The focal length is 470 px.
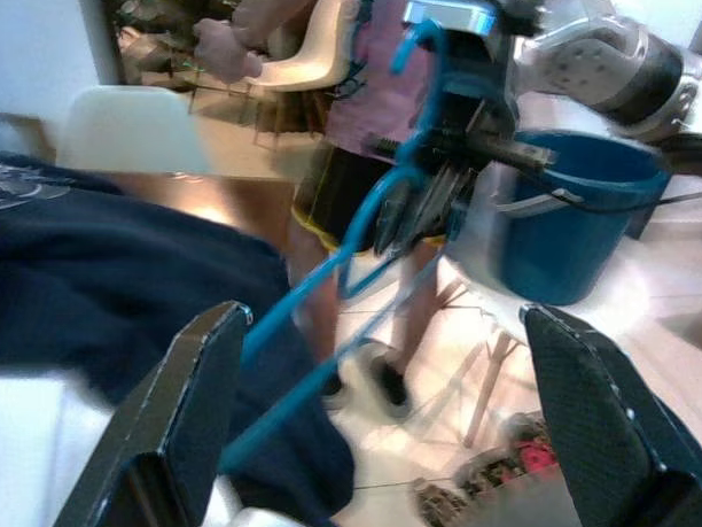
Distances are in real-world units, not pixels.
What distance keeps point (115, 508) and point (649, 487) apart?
0.247ft

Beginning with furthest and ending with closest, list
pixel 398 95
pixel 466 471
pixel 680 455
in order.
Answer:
1. pixel 466 471
2. pixel 398 95
3. pixel 680 455

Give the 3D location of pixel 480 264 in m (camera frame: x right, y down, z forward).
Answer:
(0.253, 0.002, 0.913)

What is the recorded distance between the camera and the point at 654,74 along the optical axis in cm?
29.2

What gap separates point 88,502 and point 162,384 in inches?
0.74

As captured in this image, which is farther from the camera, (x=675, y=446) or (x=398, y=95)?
(x=398, y=95)

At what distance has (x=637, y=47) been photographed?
285 millimetres

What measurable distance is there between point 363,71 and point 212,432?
27.81 inches

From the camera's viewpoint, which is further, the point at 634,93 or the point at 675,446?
the point at 634,93

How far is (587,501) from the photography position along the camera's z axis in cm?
8.4

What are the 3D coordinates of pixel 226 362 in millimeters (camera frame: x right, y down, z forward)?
(-25, 20, 94)

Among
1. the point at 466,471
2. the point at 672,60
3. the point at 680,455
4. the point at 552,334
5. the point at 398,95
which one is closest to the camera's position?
the point at 680,455

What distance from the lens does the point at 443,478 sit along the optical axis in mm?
1005

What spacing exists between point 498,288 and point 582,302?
0.605 ft

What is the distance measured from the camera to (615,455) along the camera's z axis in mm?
73

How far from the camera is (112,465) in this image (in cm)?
6.6

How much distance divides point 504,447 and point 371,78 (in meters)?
0.817

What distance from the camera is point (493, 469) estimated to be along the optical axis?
97.9 centimetres

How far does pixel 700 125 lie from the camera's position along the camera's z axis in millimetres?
300

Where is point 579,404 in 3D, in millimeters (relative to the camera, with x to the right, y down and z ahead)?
(42, 26, 84)

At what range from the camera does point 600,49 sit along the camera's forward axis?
0.285 meters

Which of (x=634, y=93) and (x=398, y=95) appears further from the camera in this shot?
(x=398, y=95)

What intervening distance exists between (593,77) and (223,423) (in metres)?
0.316
